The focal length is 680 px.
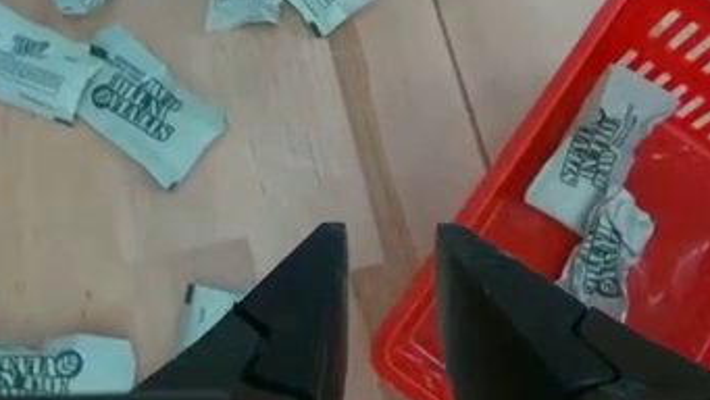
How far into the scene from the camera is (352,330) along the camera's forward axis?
0.759 ft

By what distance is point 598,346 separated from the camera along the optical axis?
0.070 m

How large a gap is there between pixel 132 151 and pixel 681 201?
0.644ft

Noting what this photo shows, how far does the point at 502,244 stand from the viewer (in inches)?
9.40

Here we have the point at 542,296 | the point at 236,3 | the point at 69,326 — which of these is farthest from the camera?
the point at 236,3

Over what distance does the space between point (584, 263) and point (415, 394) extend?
0.088 m

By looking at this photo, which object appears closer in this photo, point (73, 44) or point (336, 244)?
point (336, 244)

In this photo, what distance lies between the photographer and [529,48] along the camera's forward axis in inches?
10.09

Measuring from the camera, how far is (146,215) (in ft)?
0.763

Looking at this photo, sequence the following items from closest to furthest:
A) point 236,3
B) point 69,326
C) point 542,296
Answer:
1. point 542,296
2. point 69,326
3. point 236,3

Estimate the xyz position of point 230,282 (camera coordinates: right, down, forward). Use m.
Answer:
(-0.042, 0.027, 0.231)

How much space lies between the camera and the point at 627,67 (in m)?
0.237

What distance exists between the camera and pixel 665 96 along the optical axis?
232 mm

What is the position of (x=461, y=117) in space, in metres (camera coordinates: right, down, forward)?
(0.039, -0.030, 0.249)

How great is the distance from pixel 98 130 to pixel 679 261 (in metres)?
0.210

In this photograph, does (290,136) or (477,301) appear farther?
(290,136)

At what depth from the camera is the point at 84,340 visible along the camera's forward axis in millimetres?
216

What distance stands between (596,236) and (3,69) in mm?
214

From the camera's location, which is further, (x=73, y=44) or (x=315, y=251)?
(x=73, y=44)

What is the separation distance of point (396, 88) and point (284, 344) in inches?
7.47

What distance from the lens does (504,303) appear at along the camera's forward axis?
0.268 feet

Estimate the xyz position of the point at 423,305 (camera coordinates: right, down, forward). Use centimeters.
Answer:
(1.8, 2.8, 18.5)

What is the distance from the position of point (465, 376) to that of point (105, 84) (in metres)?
0.187
